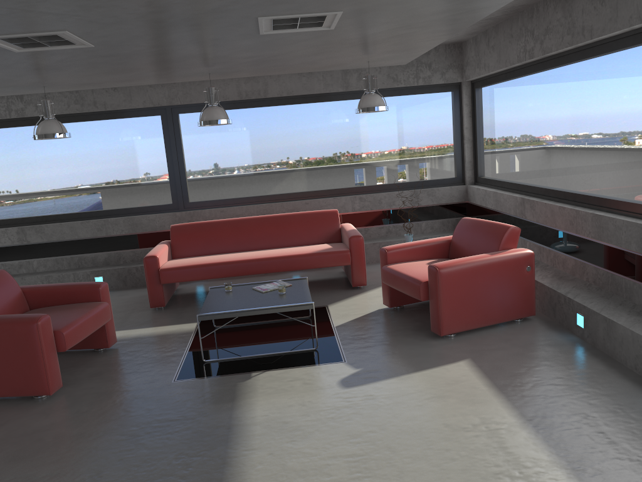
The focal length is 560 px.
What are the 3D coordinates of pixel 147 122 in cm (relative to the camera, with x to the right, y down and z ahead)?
(-247, -168, 788)

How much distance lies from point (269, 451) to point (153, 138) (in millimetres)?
5710

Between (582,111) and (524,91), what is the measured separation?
1.28m

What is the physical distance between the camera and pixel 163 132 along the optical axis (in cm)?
787

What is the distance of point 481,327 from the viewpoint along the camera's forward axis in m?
5.11

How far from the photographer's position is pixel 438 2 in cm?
366

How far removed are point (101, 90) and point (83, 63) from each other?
3.01m

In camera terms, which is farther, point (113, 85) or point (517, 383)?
point (113, 85)

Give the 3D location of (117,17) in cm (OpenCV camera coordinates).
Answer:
(-122, -134, 333)

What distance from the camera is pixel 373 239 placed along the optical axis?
8236 millimetres

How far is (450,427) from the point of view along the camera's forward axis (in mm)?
3462

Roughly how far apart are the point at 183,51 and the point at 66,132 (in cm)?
228

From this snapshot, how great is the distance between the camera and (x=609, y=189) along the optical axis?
5.04 meters

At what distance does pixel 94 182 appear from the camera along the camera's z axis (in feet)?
26.1

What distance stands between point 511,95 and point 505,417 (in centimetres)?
460

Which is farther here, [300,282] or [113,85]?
[113,85]

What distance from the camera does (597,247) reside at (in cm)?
499

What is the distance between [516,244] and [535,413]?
80.7 inches

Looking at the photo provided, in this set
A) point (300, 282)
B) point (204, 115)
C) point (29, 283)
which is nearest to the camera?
point (300, 282)

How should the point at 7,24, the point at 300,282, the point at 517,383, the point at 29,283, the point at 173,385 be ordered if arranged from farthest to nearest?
the point at 29,283
the point at 300,282
the point at 173,385
the point at 517,383
the point at 7,24

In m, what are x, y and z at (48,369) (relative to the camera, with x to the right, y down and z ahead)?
(-2.12, 1.00, 4.32)

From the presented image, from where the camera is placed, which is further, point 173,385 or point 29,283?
point 29,283

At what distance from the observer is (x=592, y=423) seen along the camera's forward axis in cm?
336
